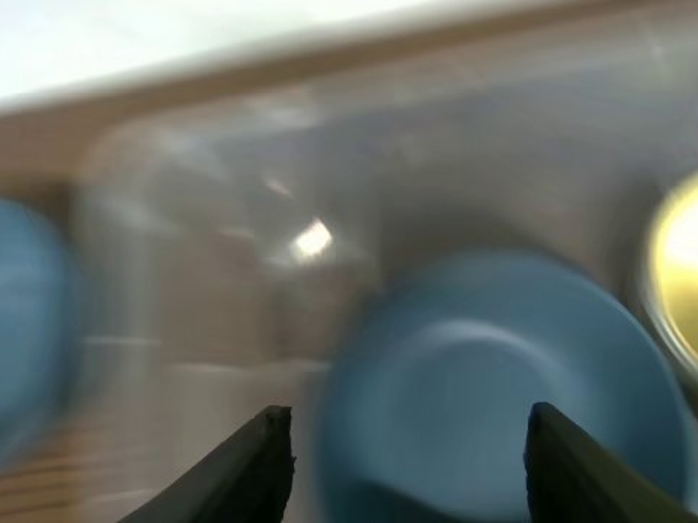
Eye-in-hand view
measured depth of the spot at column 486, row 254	31 cm
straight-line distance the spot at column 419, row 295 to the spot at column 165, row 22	26 cm
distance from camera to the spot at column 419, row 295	31 cm
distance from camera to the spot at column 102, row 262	35 cm
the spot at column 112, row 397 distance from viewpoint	32 cm
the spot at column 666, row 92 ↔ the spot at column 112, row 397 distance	45 cm
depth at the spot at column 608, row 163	32 cm
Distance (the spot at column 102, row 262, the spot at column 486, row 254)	27 cm
